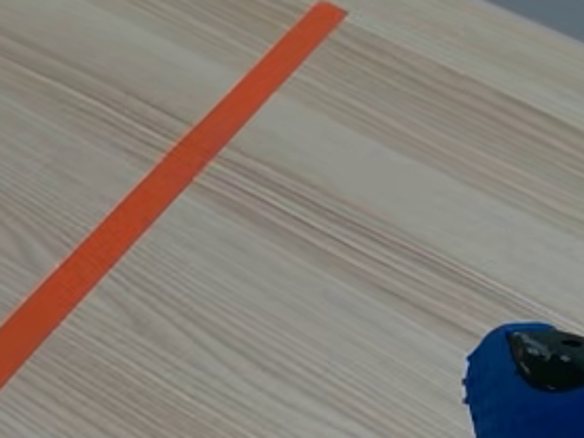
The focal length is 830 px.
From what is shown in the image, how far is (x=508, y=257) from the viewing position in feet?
1.360

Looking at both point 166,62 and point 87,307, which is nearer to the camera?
point 87,307

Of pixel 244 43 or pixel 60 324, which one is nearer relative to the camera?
pixel 60 324

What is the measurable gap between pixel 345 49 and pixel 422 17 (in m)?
0.059

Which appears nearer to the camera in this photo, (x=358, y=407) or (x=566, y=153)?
(x=358, y=407)

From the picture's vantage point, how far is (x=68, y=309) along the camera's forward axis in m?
0.358

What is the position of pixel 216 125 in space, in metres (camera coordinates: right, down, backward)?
(-0.040, -0.048, -0.443)

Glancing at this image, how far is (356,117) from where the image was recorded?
18.14 inches

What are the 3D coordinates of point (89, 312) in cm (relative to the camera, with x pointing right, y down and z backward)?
(-8.9, 4.1, -35.9)

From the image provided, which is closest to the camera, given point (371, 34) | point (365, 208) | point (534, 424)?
point (534, 424)

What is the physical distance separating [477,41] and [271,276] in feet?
0.715

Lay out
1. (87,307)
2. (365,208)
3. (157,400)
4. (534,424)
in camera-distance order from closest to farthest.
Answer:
(534,424), (157,400), (87,307), (365,208)

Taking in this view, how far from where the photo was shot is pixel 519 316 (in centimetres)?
39.2

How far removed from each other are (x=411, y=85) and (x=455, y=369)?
0.590 ft

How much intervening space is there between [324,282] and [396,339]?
4.2 cm

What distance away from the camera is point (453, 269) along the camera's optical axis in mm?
404

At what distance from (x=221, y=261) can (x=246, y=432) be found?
0.288 feet

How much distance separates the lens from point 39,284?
364 mm

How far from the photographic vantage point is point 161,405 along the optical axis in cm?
33.6

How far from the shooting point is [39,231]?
1.257 ft

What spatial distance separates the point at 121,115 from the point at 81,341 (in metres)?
0.139

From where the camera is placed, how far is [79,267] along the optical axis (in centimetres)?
37.3

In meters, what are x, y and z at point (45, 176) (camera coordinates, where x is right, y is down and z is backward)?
(-0.122, -0.021, -0.405)
